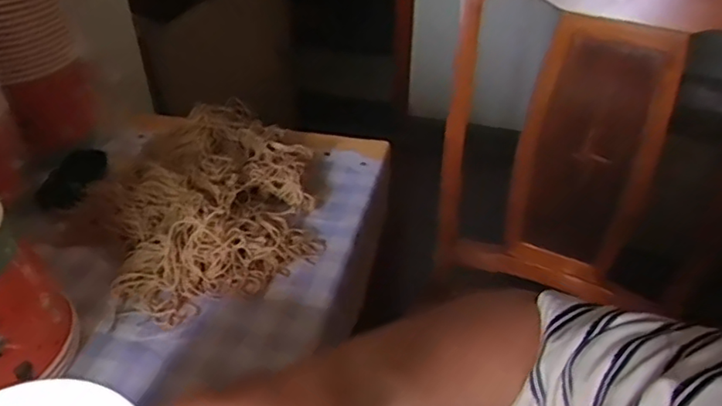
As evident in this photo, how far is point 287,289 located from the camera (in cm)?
64.6

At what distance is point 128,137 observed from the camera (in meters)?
0.89

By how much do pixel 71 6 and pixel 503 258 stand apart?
0.92 m

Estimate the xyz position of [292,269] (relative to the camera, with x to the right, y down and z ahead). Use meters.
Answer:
(-0.076, 0.074, 0.662)

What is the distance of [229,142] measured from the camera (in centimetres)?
77.7

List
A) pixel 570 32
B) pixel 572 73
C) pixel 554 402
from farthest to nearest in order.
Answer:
pixel 572 73
pixel 570 32
pixel 554 402

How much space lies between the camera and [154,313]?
1.981 ft

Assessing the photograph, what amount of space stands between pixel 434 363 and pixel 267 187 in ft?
1.42

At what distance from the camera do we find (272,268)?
2.137 feet

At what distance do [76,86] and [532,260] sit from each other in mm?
758

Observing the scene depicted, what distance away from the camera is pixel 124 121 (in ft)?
3.04

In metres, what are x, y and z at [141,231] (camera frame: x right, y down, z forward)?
(-0.240, 0.031, 0.653)

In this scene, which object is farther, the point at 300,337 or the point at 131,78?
the point at 131,78

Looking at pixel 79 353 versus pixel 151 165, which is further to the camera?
pixel 151 165

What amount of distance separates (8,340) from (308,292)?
277mm

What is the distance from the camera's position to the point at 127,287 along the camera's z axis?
627 millimetres

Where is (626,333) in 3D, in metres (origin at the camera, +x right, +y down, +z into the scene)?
(0.161, 0.079, 0.363)

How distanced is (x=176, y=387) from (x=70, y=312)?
5.09 inches

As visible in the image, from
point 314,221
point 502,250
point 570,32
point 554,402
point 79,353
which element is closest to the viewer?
point 554,402

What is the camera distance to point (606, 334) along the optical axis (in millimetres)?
366

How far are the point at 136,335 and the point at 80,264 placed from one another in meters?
0.14

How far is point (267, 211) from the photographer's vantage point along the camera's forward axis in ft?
2.29

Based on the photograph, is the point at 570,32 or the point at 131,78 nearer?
the point at 570,32
